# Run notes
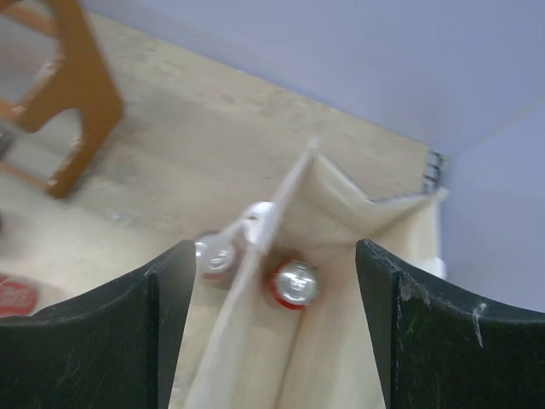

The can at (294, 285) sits 42.8 centimeters from the camera.
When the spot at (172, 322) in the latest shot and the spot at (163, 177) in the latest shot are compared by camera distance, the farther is the spot at (163, 177) in the latest shot.
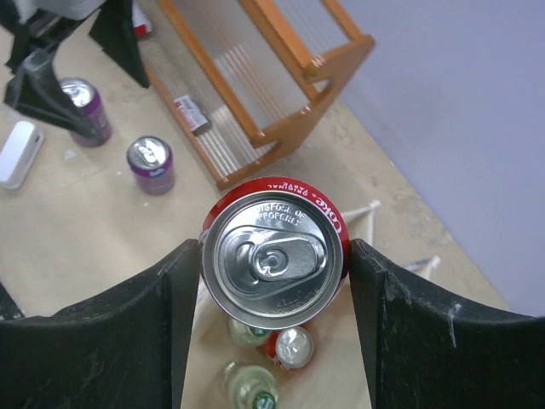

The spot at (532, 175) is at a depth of 53.5 centimeters.
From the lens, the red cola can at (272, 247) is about 12.8 centimeters away.
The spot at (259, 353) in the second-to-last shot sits 49.5 centimeters from the camera.
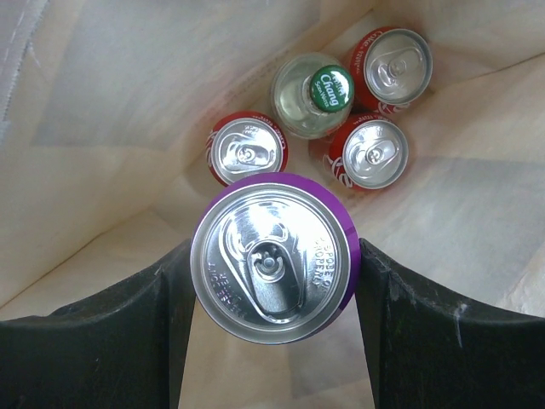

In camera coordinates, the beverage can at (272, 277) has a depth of 11.5 centimeters.
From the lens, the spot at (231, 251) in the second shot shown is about 12.9 centimeters away.
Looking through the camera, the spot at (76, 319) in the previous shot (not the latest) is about 6.5 centimeters away.
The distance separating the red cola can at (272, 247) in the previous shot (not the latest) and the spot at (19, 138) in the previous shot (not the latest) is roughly 56.3 centimeters.
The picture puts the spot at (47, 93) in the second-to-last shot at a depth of 28.2 centimeters.
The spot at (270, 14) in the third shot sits 21.0 centimeters from the camera.
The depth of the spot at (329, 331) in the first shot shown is 42.5 centimeters.
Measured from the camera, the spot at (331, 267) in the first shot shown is 48.7 centimeters away.
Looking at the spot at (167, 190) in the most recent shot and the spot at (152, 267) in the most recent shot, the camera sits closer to the spot at (152, 267) in the most recent shot.
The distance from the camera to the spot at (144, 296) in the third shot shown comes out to 8.5 centimeters.
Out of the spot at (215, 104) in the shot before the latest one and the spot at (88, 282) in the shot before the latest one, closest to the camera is the spot at (88, 282) in the shot before the latest one.
